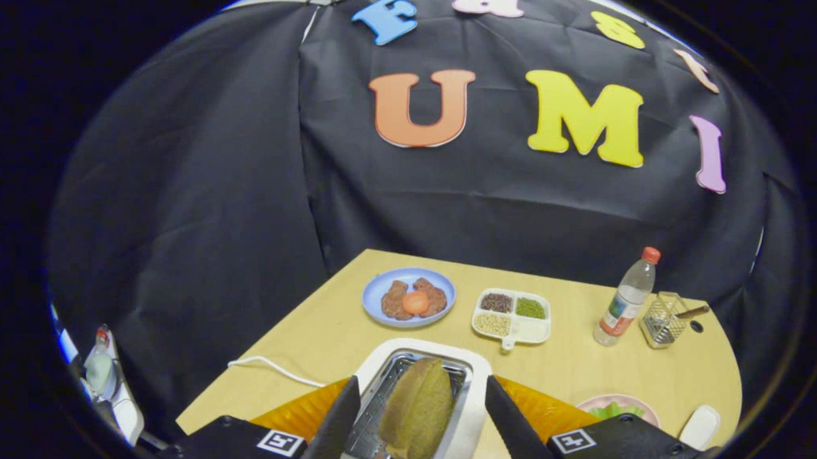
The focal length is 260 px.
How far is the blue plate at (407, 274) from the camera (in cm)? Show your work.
Actual size ~ 20.1 cm
Opposite edges: (362, 298), (455, 298)
Size in the image = 455 - 362 = 93 px
Depth = focal length * actual size / size in the image = 260 * 20.1 / 93 = 56.2 cm
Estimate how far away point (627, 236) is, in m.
0.619
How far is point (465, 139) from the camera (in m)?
0.621
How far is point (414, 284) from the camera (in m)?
0.590
